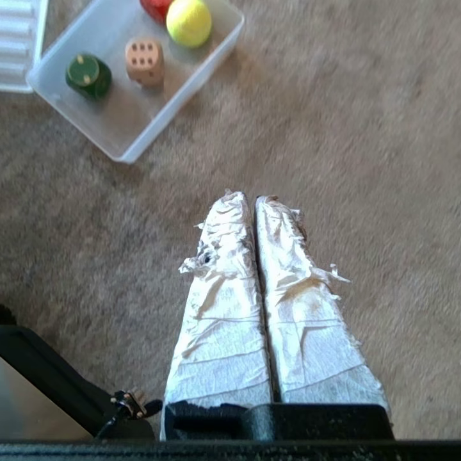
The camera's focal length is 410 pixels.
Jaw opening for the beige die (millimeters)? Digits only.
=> 54
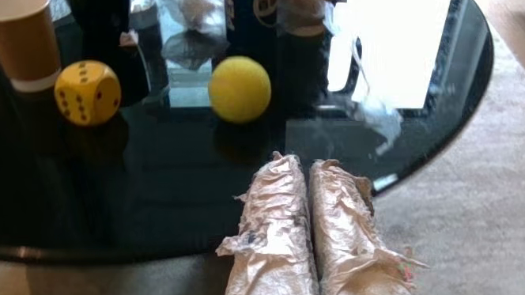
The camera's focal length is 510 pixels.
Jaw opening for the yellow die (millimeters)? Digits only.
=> 69
